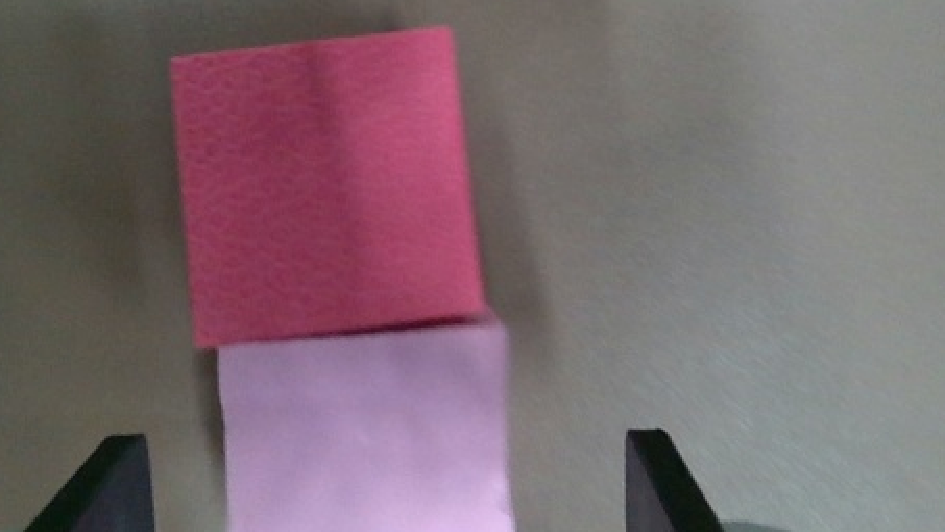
Prompt: Which way and how far, horizontally and vertically, to line the fingers up with the pink cube at pixel (368, 480)?
Response: left: 0.4 cm, then down: 0.6 cm

Prompt: What's the camera depth reading for the pink cube at pixel (368, 480)?
Response: 16.1 cm

